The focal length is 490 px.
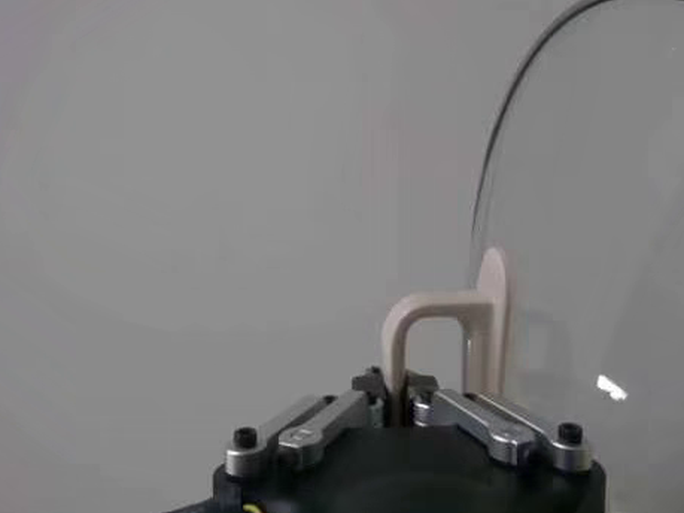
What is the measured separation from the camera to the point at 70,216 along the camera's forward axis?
770 mm

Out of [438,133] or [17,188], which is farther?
[17,188]

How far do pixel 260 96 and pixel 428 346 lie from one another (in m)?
0.392

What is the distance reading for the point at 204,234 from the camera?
0.704 metres

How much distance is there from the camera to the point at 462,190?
58.6 cm

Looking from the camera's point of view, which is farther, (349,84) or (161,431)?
(161,431)

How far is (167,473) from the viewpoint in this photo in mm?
828

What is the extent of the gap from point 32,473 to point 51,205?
1.718 ft

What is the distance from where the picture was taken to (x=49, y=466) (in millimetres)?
908

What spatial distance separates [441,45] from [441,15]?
0.103 ft

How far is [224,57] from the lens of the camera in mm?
634

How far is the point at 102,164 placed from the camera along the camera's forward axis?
28.71 inches

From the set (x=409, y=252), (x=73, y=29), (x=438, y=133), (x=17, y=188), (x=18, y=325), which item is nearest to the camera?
(x=438, y=133)

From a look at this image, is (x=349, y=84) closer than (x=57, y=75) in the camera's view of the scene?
Yes

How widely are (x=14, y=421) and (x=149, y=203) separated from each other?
20.86 inches

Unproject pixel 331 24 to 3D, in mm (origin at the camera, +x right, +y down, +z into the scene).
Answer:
(-12, -275, 585)

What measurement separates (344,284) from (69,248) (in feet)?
1.484

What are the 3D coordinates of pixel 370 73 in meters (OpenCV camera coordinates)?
(0.034, -0.217, 0.585)

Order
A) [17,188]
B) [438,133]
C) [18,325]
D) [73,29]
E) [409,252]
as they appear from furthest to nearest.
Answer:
[18,325] → [17,188] → [73,29] → [409,252] → [438,133]

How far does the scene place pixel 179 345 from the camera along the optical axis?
76.3 cm

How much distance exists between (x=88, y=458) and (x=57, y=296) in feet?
0.981

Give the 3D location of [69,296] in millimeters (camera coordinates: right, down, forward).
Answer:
(-440, 64, 808)

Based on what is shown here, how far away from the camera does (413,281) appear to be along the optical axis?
631 mm
